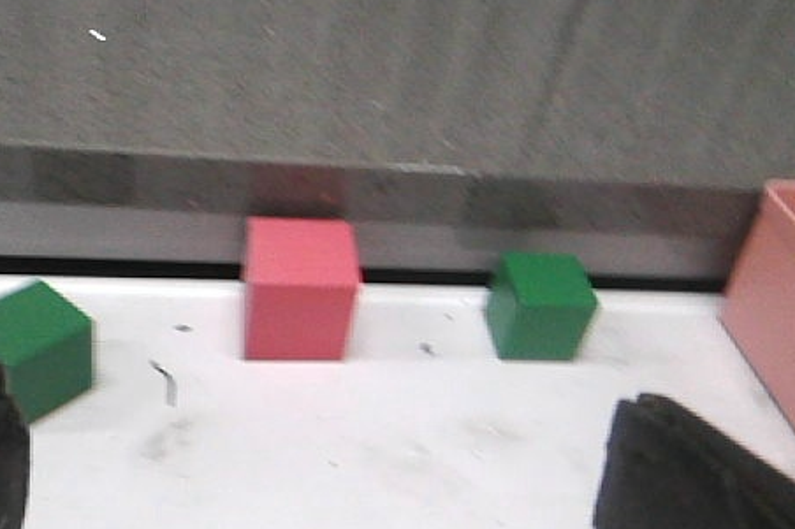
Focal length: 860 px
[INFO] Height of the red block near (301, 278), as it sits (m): 0.06
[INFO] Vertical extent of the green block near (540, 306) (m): 0.05
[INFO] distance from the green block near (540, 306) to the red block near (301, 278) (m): 0.14
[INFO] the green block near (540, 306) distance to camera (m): 0.49
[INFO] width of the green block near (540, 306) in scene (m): 0.07
